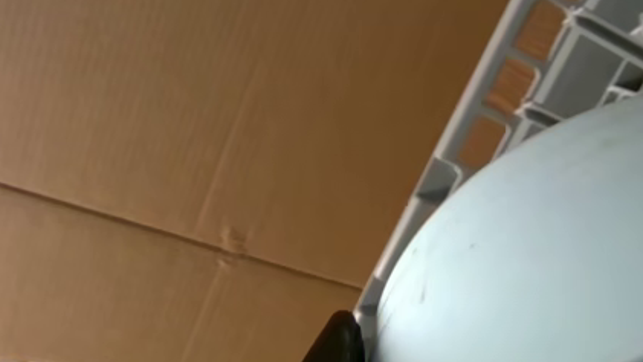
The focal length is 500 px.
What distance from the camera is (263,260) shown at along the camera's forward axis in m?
0.56

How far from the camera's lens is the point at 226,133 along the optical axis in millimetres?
497

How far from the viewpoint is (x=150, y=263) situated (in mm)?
548

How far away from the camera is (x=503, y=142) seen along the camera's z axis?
320 mm

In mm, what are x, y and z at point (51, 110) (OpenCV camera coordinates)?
(-248, -65, 474)

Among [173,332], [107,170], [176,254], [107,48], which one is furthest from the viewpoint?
[173,332]

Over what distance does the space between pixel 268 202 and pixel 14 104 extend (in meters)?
0.25

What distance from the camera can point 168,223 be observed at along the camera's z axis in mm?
531

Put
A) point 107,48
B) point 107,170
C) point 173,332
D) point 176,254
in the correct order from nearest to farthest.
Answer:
1. point 107,48
2. point 107,170
3. point 176,254
4. point 173,332

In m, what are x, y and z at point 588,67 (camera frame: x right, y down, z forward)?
(0.169, -0.071, 0.297)

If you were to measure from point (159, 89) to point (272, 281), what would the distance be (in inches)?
9.50

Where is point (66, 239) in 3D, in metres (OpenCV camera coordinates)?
(-0.258, 0.059, 0.528)

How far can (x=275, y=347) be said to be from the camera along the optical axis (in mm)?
607

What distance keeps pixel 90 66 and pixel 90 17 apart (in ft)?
0.14

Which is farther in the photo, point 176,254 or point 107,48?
point 176,254

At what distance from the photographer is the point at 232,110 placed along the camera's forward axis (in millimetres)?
488

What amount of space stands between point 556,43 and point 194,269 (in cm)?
42.5

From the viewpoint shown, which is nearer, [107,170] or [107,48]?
[107,48]

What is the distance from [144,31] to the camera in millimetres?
452

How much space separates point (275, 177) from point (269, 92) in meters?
0.09

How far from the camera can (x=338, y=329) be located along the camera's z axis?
8.5cm

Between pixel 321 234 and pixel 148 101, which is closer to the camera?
pixel 148 101

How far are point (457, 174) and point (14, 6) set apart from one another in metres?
0.40
